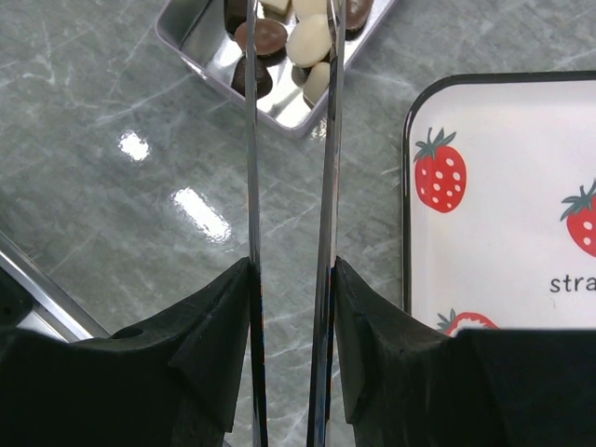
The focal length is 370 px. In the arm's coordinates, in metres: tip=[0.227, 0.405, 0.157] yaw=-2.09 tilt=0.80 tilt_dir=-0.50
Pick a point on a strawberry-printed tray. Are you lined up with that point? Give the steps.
Strawberry-printed tray: pixel (499, 182)
Where the gripper would land if it went straight down: (302, 231)
Error right in the picture ≈ 0.154 m
Error up in the picture ≈ 0.039 m
Picture right, in the arm's axes = (cos(yaw), sin(yaw)) = (cos(-2.09), sin(-2.09)) = (-0.496, -0.868)
Picture up, in the arm's axes = (-sin(yaw), cos(yaw)) = (0.868, -0.496)
Move = error right × picture right + error up × picture up = 0.154 × (-0.496, -0.868) + 0.039 × (0.868, -0.496) = (-0.043, -0.153) m
New position = tip + move = (0.227, 0.405) + (-0.043, -0.153) = (0.184, 0.252) m
Distance to move = √((-0.043)² + (-0.153)²) = 0.159 m
Lined up (within 0.02 m)? 0.159 ≥ 0.02, so no
